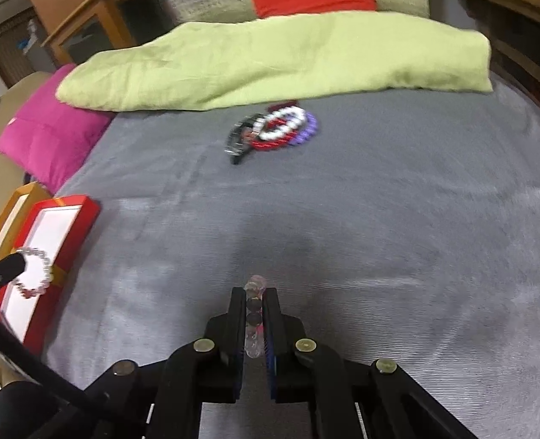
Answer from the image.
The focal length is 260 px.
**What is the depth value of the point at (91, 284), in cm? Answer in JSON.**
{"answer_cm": 25.2}

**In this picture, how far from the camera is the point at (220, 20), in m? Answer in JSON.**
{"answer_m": 0.782}

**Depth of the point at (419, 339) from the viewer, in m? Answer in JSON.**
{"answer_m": 0.146}

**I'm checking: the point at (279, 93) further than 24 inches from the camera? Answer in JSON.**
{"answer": false}

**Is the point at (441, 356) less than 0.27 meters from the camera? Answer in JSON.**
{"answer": true}

